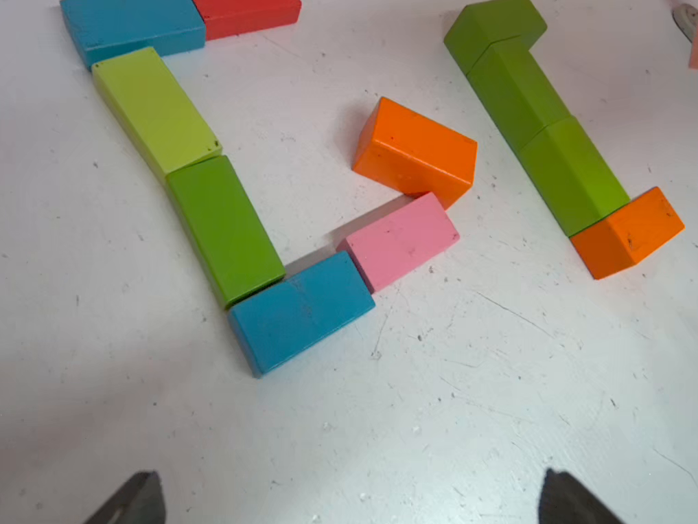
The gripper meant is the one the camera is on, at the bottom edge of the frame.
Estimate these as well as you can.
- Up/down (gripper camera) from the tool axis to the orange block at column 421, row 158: up
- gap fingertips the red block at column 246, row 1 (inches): 9.4
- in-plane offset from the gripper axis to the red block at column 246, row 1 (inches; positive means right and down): (-2.2, -3.3)
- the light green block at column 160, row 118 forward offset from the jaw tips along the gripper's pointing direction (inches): 5.8
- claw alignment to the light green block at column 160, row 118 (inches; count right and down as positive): (-3.4, -1.5)
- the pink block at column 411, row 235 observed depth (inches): 9.1
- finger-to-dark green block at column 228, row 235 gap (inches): 5.0
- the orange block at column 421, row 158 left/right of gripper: right
